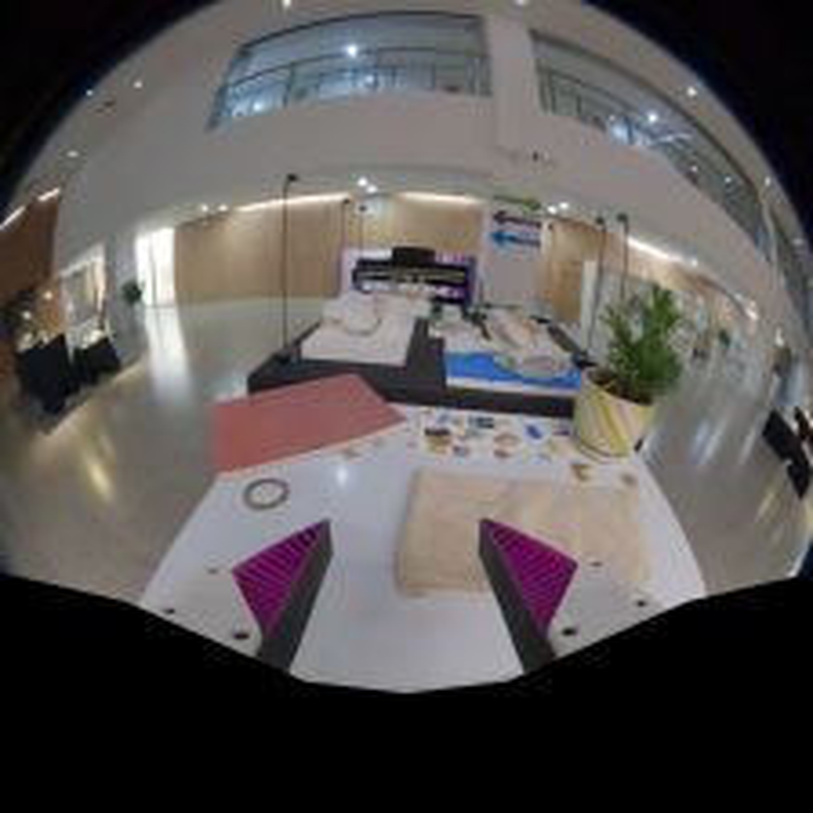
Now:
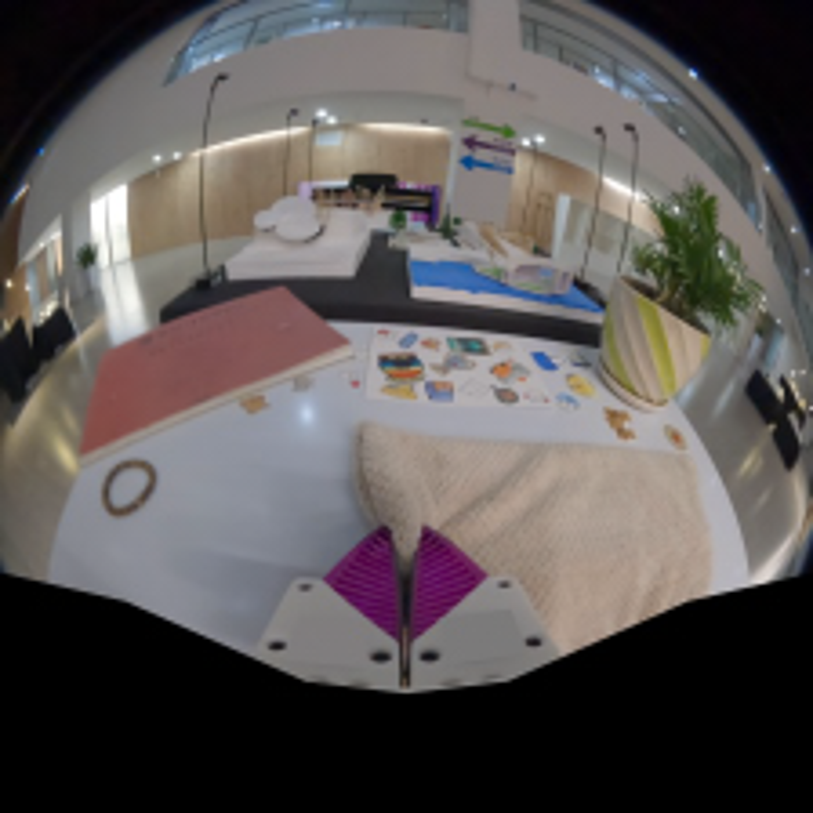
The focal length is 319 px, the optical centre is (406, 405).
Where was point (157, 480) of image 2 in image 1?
[290, 491]
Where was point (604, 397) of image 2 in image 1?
[573, 454]
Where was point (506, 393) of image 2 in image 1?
[502, 453]
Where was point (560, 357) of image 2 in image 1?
[546, 429]
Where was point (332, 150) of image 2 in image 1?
[372, 219]
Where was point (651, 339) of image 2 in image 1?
[601, 414]
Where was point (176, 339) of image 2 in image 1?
[280, 404]
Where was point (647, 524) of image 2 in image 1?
[581, 526]
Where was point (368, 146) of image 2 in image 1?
[406, 216]
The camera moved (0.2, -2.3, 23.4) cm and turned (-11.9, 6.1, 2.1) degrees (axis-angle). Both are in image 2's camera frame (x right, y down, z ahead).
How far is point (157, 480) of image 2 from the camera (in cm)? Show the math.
Match in image 1: (290, 491)
Lens distortion: too large to triangulate
Estimated depth ≈ 21.1 cm
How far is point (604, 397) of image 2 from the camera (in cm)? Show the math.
Match in image 1: (573, 454)
Lens distortion: too large to triangulate
Estimated depth ≈ 37.4 cm
